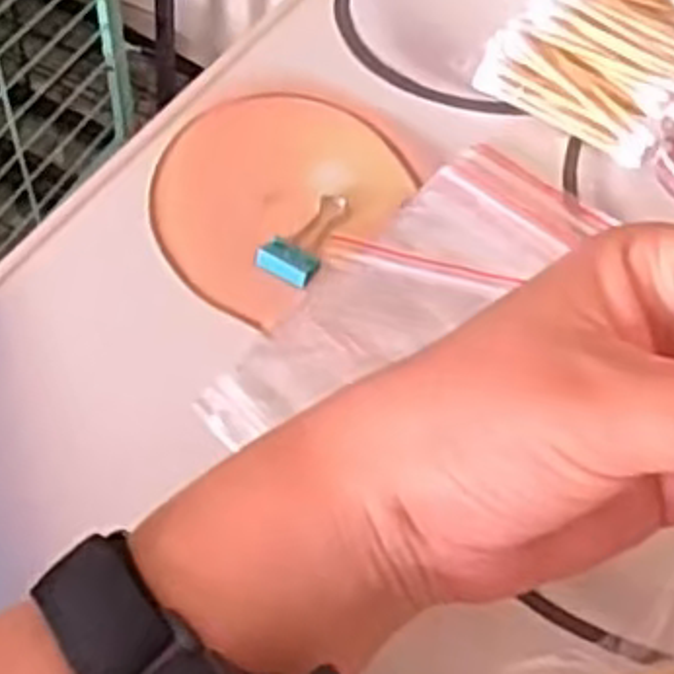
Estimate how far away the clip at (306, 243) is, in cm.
40.7
